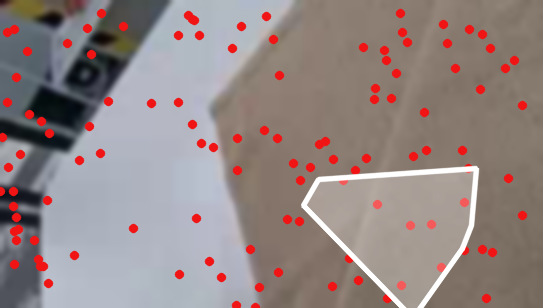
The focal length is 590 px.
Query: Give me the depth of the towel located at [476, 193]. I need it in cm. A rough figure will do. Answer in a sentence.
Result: The distance from the camera to the towel located at [476, 193] is 28 cm.
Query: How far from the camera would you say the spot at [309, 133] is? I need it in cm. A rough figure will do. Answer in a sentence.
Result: In this image, the depth of the spot at [309, 133] is roughly 41 cm.
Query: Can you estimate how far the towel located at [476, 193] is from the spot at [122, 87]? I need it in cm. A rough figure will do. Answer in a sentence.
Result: The spot at [122, 87] and the towel located at [476, 193] are 51 cm apart.
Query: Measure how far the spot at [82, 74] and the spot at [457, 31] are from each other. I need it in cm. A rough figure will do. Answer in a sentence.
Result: In the real scene, the spot at [82, 74] and the spot at [457, 31] are separated by 249 cm, point to point.
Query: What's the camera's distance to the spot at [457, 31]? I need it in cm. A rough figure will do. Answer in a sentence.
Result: Seen from the camera, the spot at [457, 31] lies at a depth of 32 cm.
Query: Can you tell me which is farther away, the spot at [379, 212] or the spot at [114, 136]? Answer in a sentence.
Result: Of the spot at [379, 212] and the spot at [114, 136], the more remote from the camera is the spot at [114, 136].
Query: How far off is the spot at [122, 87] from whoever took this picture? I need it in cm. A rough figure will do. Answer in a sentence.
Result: Measured from the camera, the spot at [122, 87] is 71 cm away.
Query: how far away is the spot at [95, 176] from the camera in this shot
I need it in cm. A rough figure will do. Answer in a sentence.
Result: The distance from the camera to the spot at [95, 176] is 71 cm.
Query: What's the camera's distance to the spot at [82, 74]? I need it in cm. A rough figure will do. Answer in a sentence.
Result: Along the camera's viewing axis, the spot at [82, 74] is 264 cm out.
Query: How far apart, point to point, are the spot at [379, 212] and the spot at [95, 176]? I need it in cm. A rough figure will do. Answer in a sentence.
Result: Between the spot at [379, 212] and the spot at [95, 176], the distance is 46 cm.
